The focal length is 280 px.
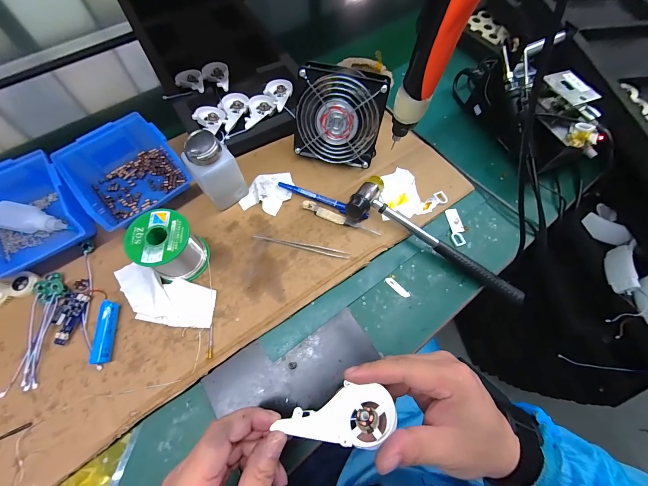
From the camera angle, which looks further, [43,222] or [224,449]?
[43,222]

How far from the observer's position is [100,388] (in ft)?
1.026

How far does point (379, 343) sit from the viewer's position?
1.156 feet

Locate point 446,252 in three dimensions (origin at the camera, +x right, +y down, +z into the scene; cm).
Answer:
(16.7, 1.3, 38.6)

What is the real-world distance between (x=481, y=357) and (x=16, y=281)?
1.155 m

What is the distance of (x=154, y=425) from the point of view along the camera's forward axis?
12.16 inches

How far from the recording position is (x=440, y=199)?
1.390ft

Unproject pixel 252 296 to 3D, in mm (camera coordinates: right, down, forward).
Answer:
(-90, 68, 358)

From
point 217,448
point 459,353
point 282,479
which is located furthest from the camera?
point 459,353

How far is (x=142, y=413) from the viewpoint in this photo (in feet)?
0.996

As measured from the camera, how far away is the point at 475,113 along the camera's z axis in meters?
0.492

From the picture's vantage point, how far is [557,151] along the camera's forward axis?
1.321 feet

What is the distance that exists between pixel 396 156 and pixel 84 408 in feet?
1.706

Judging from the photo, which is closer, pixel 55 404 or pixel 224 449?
pixel 224 449

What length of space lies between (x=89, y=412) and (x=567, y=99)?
2.356 ft

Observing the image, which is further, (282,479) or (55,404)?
(55,404)

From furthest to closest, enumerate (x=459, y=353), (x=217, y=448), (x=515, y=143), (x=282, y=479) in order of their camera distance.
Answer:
(x=459, y=353), (x=515, y=143), (x=282, y=479), (x=217, y=448)

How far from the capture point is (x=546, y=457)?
0.226 m

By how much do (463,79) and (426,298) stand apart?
0.411 meters

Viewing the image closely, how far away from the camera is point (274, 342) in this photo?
13.46 inches

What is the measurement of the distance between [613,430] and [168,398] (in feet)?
4.648

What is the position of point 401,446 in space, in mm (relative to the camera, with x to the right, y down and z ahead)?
(53, 140, 194)

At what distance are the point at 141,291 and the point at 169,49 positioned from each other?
0.453 m
